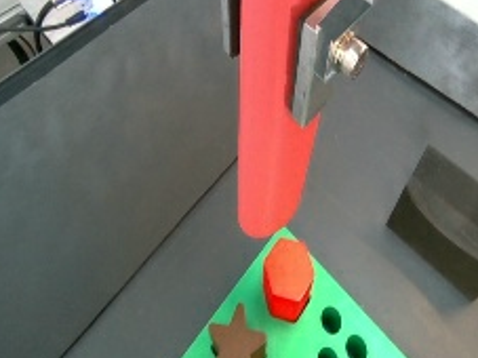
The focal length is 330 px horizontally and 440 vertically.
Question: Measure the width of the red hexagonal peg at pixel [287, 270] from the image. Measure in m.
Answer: Around 0.047 metres, I'd say.

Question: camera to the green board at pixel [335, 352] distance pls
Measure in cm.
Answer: Roughly 33.4 centimetres from the viewpoint.

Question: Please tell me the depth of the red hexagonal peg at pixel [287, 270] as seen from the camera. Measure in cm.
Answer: 32.2 centimetres.

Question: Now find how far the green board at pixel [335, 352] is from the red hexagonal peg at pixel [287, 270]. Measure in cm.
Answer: Just about 8.5 centimetres.

